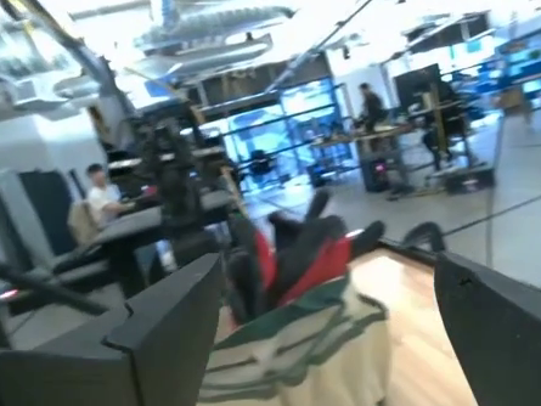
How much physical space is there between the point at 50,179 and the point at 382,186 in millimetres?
4108

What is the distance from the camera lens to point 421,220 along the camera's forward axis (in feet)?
11.554

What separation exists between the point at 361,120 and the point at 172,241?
4.891 metres

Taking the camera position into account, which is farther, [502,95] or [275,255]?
[502,95]

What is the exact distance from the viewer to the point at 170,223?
2.357ft

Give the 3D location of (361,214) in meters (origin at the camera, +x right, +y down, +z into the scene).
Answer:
(1.015, 0.126, 4.309)

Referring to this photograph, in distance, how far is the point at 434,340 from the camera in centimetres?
45.4

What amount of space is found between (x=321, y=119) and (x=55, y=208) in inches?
142.90

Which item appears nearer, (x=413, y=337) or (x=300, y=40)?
(x=413, y=337)

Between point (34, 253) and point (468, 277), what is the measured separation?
5524mm

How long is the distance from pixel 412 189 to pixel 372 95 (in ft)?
5.146

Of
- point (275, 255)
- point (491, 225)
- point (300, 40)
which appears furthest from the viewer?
point (300, 40)

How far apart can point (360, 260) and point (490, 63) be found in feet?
18.353

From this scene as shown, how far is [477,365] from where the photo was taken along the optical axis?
84 mm

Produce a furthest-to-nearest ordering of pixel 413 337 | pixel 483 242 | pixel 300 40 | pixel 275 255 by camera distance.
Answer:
pixel 300 40 → pixel 483 242 → pixel 413 337 → pixel 275 255

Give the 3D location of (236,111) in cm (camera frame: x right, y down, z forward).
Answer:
(-46.9, -129.1, 554.7)

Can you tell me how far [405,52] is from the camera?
5330 mm

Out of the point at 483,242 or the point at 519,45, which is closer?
the point at 483,242

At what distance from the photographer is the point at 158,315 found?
6.9 cm

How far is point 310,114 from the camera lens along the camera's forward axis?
5.546 meters

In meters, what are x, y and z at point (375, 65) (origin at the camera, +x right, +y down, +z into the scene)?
(1.477, -1.944, 5.428)

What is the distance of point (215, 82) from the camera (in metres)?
5.515

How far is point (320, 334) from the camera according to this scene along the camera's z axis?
0.321 metres
